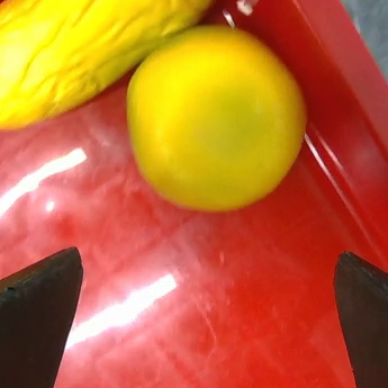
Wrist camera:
The spot at pixel (x=12, y=65) has a depth from the camera of 17.2 centimetres.
The distance from the camera to the round yellow fruit located at (x=215, y=117) is 16.3 centimetres.
Between the spot at pixel (x=274, y=248) and the spot at pixel (x=385, y=145), the object deeper in the scene is the spot at pixel (x=274, y=248).
In camera coordinates, the spot at pixel (x=240, y=87) has a depth of 16.2 centimetres.
Seen from the camera, the spot at pixel (x=28, y=368) lies at a depth of 11.3 centimetres.
The spot at pixel (x=268, y=79) is at a depth of 16.4 centimetres.
